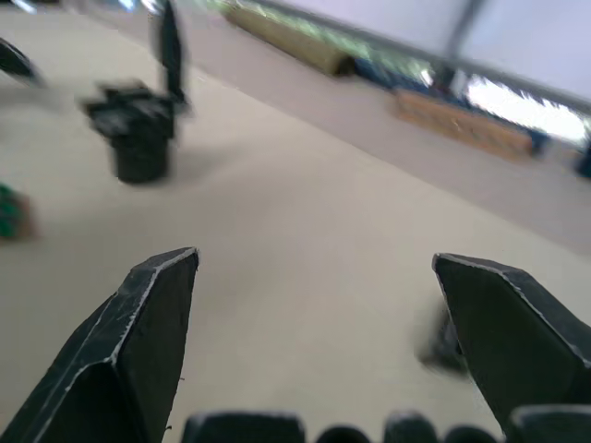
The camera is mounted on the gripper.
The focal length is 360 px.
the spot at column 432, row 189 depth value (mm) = 343
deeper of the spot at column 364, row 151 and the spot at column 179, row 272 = spot at column 364, row 151
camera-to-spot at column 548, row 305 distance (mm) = 66
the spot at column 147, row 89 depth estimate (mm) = 272
